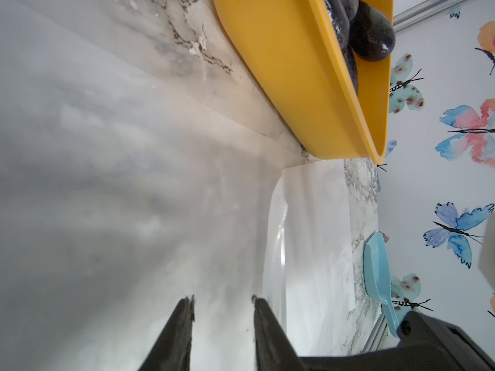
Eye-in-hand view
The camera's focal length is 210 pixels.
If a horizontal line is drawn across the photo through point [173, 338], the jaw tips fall above it.
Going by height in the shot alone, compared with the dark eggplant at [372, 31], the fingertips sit lower.
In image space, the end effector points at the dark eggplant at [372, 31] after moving up.
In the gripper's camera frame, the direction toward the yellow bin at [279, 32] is up.
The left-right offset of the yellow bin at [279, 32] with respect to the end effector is 3.9 centimetres to the right.
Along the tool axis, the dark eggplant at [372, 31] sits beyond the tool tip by 25.4 centimetres.
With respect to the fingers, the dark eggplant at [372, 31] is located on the right.
